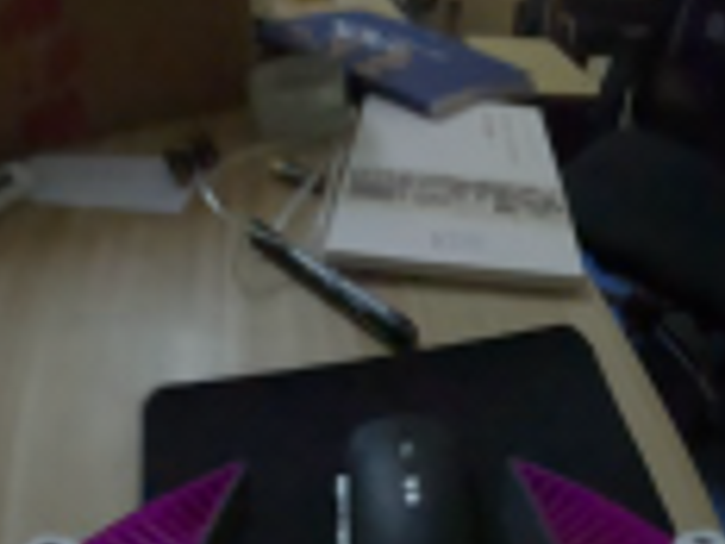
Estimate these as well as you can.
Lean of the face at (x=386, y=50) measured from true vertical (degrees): 85
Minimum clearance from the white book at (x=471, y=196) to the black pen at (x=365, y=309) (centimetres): 1.0
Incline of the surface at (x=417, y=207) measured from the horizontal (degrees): 1
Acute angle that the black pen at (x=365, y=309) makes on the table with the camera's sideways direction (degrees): 41
